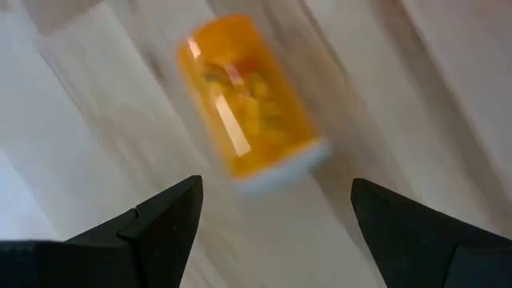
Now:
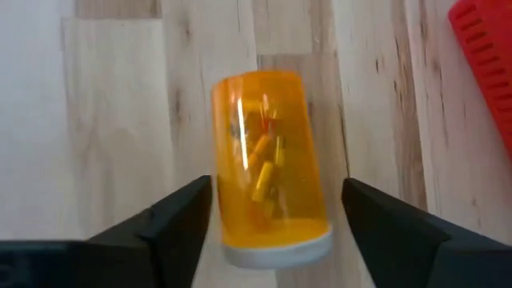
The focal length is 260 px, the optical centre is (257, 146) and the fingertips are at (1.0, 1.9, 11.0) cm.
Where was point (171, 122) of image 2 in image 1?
[158, 81]
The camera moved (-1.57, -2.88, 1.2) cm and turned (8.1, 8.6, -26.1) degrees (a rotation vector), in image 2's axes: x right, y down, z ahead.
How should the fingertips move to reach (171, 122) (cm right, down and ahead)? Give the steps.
Same point in image 1: (158, 81)
Lens distortion: small
With the camera's turn undone = (158, 81) rotated by (-8.1, -8.6, 26.1) degrees = (149, 69)
Shift in y = 69 - 122 = -53 px
Pixels from centre = 69 - 146 = -77 px
Depth = (focal length · move down - pixels from centre · move ahead) / shift = (260 · (-2.88) - (-77) · 1.2) / (-53) = (-748.8 - (-92.4)) / (-53) = -656.4 / (-53) = 12.4 cm
Right of the camera = (x - centre x) · depth / focal length = (171 - 257) · 12.4 / 260 = -4.1 cm
Down from the camera = (y - centre y) · depth / focal length = (122 - 146) · 12.4 / 260 = -1.1 cm
From the fingertips = (right, down, depth) - fingertips = (-4.1, -1.1, 12.4) - (1.0, 1.9, 11.0) = (-5.1, -3.0, 1.4) cm
Would closing now pinch that exact spot? no
